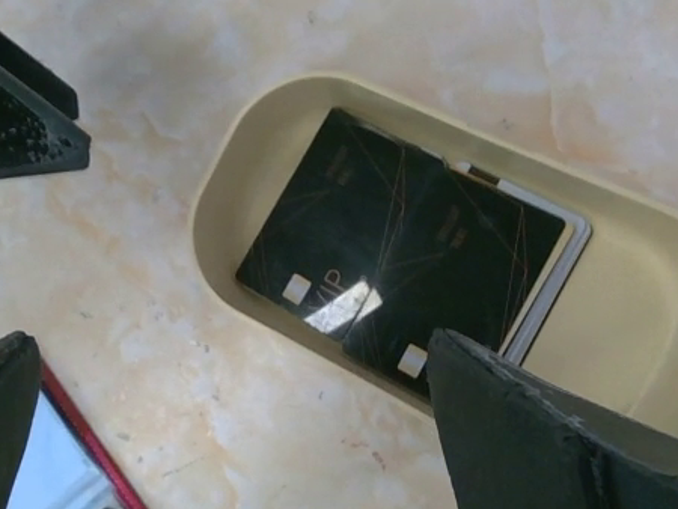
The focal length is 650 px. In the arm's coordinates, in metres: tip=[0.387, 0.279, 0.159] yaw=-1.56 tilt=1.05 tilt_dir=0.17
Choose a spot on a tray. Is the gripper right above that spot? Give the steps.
Tray: at (638, 341)
Spot straight below the gripper: (305, 349)
Error right in the image ≈ 0.122 m
Error up in the image ≈ 0.004 m
Image right, in the arm's axes = (cos(yaw), sin(yaw)) = (cos(-1.56), sin(-1.56)) = (0.011, -1.000)
Image up, in the arm's axes = (-sin(yaw), cos(yaw)) = (1.000, 0.011)
Move = error right × image right + error up × image up = 0.122 × (0.011, -1.000) + 0.004 × (1.000, 0.011) = (0.005, -0.122) m
New position = tip + move = (0.387, 0.279) + (0.005, -0.122) = (0.392, 0.157) m
Length of the move = √(0.005² + (-0.122)²) = 0.122 m
Lined up (within 0.02 m)? 0.122 ≥ 0.02, so no
